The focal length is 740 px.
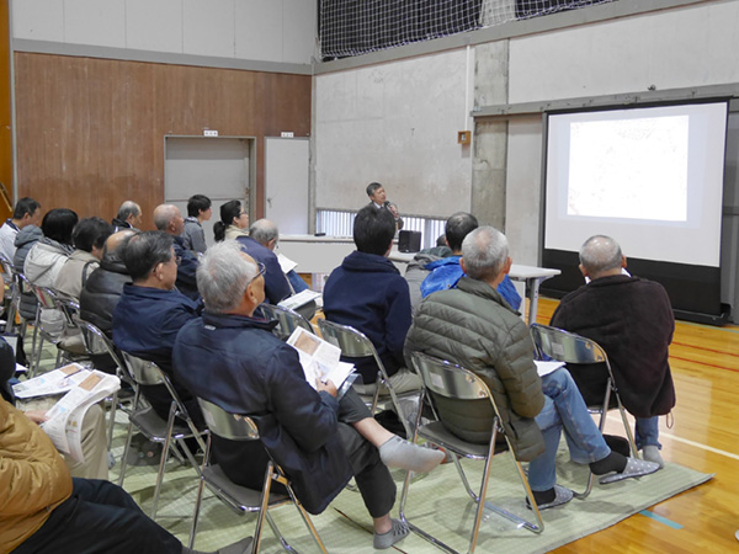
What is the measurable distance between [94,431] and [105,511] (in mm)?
742

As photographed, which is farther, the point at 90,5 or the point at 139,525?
the point at 90,5

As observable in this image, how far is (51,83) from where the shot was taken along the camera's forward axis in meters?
10.5

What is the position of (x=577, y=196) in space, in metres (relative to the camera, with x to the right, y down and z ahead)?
(2.40, -0.93, 8.56)

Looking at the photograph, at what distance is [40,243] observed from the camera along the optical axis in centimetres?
548

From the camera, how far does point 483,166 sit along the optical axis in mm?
9820

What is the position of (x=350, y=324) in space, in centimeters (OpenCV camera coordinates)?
(-9, 23, 364)

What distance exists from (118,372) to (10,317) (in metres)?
2.45

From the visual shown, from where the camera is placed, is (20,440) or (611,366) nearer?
(20,440)

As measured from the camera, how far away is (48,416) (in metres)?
2.55

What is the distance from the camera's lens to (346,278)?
12.1ft

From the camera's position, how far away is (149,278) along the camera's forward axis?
330 centimetres

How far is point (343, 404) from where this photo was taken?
283 centimetres

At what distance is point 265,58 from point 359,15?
5.56 ft

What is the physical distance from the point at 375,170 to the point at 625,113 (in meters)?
4.59

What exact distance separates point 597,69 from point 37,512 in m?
7.75

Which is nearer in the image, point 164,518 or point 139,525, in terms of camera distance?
point 139,525

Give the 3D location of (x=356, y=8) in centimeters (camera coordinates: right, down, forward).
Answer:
(-21, -433, 1188)

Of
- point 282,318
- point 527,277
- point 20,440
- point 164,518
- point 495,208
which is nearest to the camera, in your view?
point 20,440

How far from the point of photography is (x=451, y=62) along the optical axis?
1016 centimetres

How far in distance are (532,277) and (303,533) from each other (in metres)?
3.42

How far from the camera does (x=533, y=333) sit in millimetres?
3721

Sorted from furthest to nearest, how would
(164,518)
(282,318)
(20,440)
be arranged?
(282,318) → (164,518) → (20,440)
